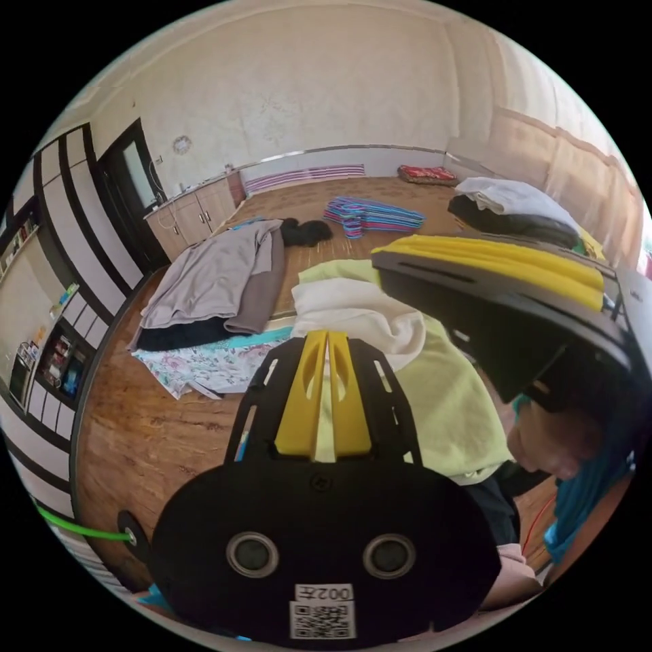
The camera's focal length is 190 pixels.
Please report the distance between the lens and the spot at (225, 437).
85.2 centimeters
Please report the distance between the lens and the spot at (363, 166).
162.9 centimeters
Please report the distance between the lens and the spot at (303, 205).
116.9 centimeters
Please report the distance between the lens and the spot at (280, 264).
62.6 centimeters
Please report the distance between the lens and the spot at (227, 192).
142.8 centimeters
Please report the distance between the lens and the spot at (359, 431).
6.6 centimeters
